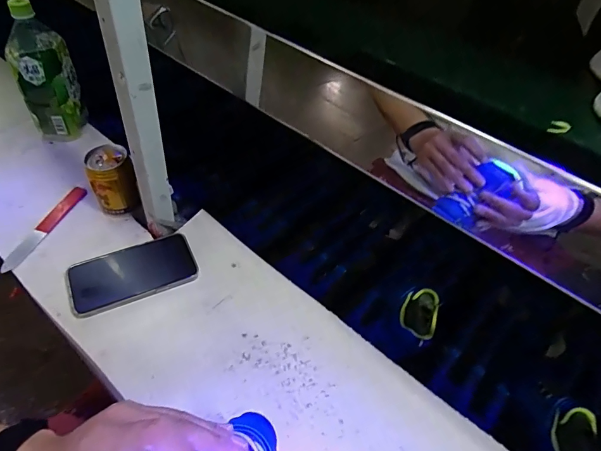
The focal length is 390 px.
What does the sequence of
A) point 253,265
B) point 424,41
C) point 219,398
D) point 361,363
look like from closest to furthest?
1. point 219,398
2. point 361,363
3. point 253,265
4. point 424,41

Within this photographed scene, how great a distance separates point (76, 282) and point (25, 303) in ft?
2.96

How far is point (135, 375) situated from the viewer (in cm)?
42.4

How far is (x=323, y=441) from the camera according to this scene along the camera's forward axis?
0.42 metres

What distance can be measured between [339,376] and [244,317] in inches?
5.45

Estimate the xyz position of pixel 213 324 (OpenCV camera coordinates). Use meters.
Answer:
(-0.113, 0.127, 0.486)

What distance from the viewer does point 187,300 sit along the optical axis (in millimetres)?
501

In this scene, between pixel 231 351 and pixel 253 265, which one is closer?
pixel 231 351

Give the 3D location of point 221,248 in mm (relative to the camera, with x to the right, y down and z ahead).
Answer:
(-117, 34, 561)

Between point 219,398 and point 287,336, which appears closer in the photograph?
point 219,398

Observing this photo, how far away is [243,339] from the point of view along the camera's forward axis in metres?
0.48

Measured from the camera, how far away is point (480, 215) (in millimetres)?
555

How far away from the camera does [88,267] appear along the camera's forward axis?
0.50 metres

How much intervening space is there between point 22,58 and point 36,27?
73mm

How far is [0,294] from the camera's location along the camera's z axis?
3.774ft

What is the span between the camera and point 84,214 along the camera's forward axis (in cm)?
56.9

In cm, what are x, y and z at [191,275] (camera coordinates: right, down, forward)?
(-15.0, 6.8, 51.5)

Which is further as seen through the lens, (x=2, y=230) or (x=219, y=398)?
(x=2, y=230)

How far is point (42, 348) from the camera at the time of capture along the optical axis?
3.618ft

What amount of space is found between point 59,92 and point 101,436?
58.4cm

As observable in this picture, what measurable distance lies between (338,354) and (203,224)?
0.27 metres

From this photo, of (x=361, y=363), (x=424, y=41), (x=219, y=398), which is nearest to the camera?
(x=219, y=398)

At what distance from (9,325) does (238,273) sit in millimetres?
1026
